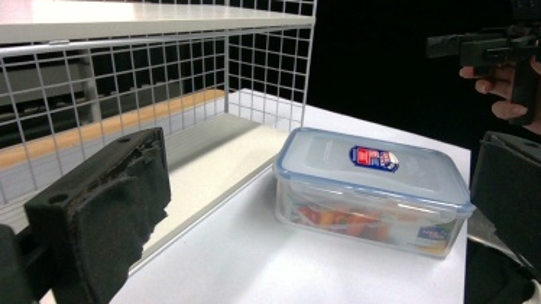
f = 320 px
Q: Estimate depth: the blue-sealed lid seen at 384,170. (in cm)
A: Approximately 32.7 cm.
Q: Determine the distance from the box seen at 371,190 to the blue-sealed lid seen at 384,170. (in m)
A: Approximately 0.046 m.
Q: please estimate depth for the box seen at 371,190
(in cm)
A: Approximately 29.0 cm.
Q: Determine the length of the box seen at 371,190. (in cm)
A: Approximately 18.5 cm.
